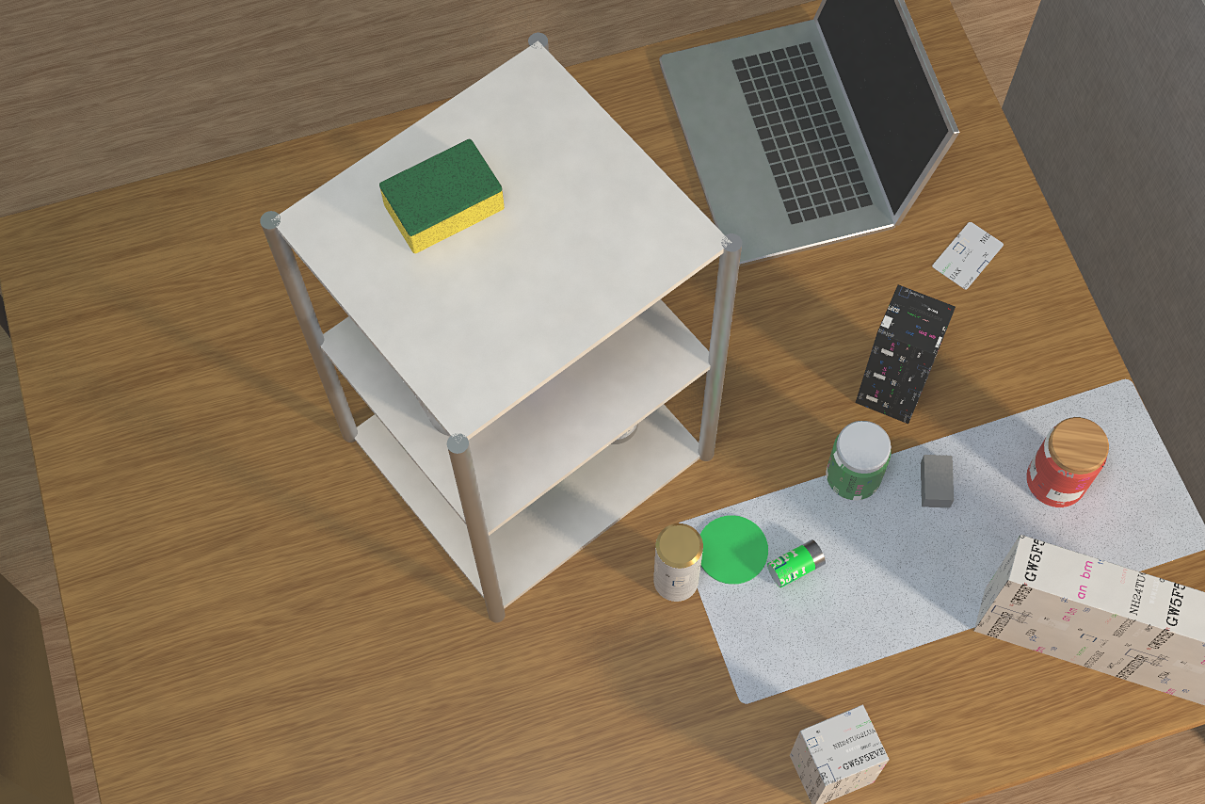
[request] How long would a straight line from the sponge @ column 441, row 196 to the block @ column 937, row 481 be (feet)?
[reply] 2.5 ft
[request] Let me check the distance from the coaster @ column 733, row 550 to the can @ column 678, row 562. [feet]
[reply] Straight line: 0.5 ft.
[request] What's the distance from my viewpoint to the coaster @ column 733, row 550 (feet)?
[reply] 6.7 ft, roughly.
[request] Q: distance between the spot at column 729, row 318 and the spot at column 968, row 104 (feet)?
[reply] roughly 2.4 ft
